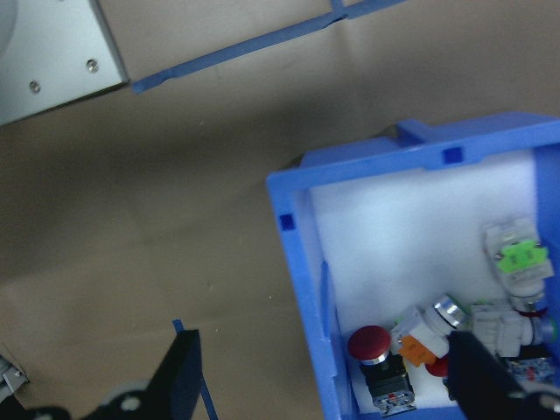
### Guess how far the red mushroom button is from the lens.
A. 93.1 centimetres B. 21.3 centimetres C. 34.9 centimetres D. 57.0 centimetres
C. 34.9 centimetres

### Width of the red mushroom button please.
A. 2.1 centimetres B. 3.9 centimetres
B. 3.9 centimetres

